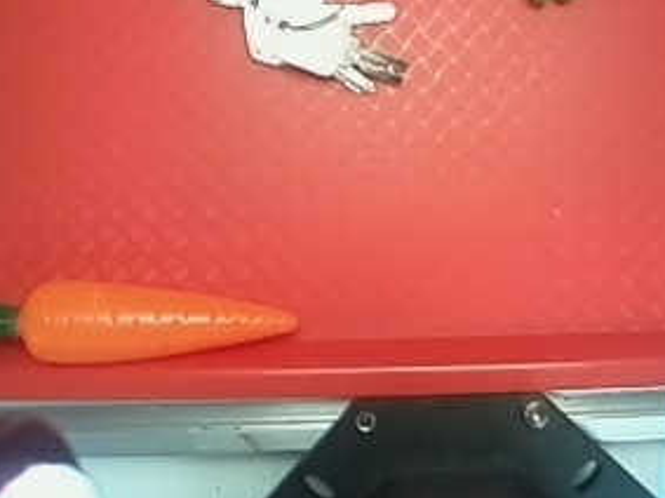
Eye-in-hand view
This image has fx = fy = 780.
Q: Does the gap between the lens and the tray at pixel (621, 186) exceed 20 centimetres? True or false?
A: true
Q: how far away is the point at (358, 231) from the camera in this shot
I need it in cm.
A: Somewhere near 28.9 centimetres.
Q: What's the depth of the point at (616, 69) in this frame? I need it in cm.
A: About 28.3 centimetres.
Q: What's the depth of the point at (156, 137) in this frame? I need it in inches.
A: The depth is 11.6 inches.
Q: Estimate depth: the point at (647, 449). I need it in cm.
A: Maybe 28.3 centimetres.
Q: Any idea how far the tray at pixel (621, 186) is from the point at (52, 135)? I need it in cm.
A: They're about 21.5 centimetres apart.
